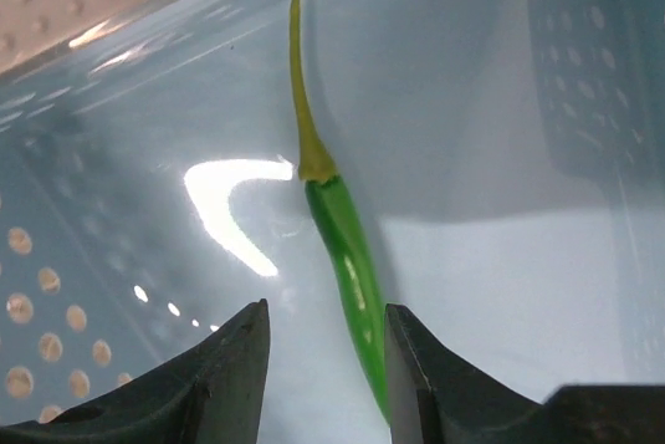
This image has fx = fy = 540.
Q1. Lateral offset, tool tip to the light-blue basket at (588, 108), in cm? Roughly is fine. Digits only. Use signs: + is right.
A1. +8

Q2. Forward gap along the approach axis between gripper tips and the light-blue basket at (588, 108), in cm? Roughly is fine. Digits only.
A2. 6

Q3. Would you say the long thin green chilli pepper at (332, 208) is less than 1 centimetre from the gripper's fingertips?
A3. no

